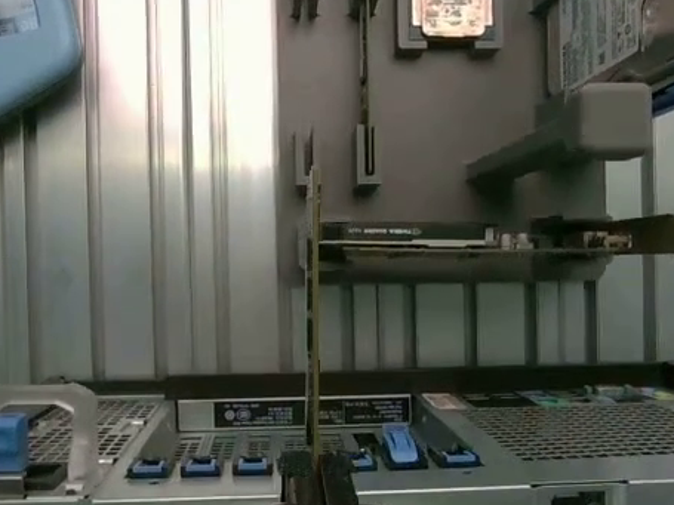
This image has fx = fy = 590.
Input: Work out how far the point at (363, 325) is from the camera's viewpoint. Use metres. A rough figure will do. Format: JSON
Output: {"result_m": 0.37}
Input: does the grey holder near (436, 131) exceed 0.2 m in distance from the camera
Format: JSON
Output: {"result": true}
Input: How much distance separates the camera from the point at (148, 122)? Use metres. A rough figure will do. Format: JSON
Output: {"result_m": 0.36}
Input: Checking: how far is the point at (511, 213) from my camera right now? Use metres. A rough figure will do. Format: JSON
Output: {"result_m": 0.38}
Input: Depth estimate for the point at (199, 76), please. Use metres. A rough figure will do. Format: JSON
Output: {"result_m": 0.37}
